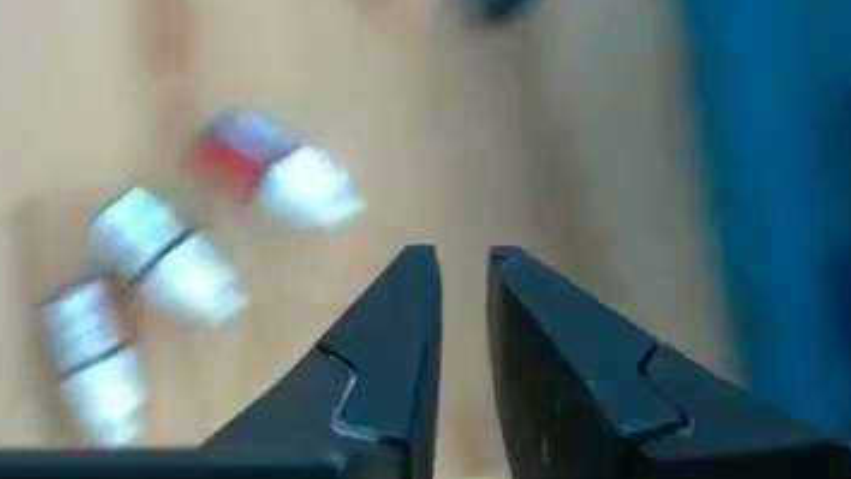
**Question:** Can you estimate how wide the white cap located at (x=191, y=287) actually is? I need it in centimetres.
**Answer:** 2.6 cm.

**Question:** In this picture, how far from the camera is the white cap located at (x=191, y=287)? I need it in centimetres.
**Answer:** 22.7 cm.

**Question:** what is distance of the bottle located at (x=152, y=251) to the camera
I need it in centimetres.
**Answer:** 22.6 cm.

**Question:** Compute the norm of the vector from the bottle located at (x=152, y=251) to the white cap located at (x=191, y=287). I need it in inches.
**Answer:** 0.6 in.

